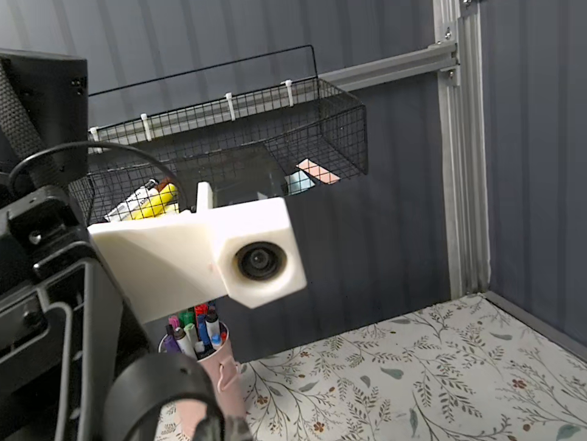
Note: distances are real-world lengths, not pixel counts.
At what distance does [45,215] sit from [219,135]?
0.49 m

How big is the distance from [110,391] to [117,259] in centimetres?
5.7

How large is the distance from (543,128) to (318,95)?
0.990 ft

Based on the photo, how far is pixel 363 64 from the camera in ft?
2.17

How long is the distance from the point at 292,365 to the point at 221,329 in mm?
155

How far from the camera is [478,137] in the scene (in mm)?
721

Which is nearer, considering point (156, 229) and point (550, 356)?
point (156, 229)

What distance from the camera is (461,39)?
2.197ft

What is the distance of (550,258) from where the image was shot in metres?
0.66

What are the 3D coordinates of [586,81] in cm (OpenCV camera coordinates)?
(33.5, -15.3, 53.9)

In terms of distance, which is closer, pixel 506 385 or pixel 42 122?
pixel 42 122

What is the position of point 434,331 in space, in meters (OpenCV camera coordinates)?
(0.206, 0.157, 0.672)

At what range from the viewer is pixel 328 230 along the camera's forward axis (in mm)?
722

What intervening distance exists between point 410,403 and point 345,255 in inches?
10.11

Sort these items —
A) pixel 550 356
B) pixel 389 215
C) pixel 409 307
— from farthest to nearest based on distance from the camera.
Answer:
pixel 409 307, pixel 389 215, pixel 550 356

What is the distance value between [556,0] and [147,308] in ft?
1.98

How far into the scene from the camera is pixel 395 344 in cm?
65.5

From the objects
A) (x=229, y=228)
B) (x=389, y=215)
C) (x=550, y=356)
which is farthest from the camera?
(x=389, y=215)

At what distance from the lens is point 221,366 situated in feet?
1.64

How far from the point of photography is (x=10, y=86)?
159mm

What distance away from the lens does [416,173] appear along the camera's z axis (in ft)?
2.46

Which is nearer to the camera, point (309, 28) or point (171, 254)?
point (171, 254)

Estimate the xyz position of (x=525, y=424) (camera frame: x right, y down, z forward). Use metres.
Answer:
(0.249, 0.208, 0.506)
